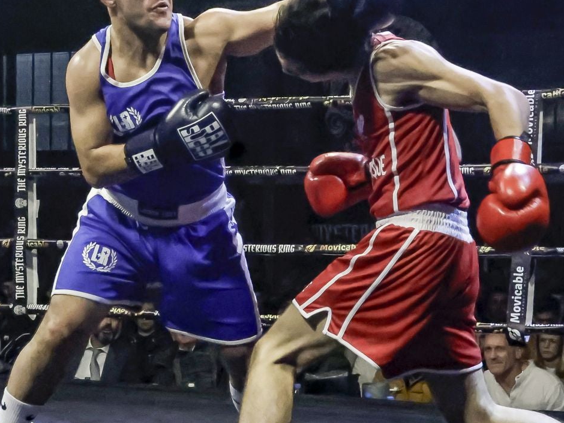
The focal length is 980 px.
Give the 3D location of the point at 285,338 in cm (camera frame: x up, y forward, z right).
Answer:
(-21, 164, 0)

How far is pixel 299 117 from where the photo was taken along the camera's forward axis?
7536mm

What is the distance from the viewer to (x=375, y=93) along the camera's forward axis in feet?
5.38

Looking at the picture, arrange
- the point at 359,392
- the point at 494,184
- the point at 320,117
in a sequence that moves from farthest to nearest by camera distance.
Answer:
the point at 320,117, the point at 359,392, the point at 494,184

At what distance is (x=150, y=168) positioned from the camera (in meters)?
1.90

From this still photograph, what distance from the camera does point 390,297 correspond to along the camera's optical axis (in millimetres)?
1606

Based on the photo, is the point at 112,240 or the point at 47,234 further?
the point at 47,234

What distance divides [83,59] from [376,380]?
2321mm

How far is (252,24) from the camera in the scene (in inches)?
79.9

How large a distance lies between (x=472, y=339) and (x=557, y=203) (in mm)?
5910

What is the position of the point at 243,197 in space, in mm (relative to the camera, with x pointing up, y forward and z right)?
(111, 7458, -292)

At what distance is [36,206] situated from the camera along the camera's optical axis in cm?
339

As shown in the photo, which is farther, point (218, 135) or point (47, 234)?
point (47, 234)

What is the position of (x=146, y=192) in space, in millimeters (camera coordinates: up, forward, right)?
(39, 2056, -288)

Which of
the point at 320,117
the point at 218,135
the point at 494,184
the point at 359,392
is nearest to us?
the point at 494,184

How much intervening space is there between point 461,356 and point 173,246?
2.20ft

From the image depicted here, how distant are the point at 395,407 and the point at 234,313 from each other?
3.27 ft

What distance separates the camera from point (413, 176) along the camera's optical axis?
1650mm

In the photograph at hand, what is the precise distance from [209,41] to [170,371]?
252 centimetres

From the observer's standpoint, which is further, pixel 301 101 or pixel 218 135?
pixel 301 101

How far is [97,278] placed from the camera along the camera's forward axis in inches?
80.5

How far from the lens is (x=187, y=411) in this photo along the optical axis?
115 inches

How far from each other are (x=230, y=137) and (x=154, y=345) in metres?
2.63
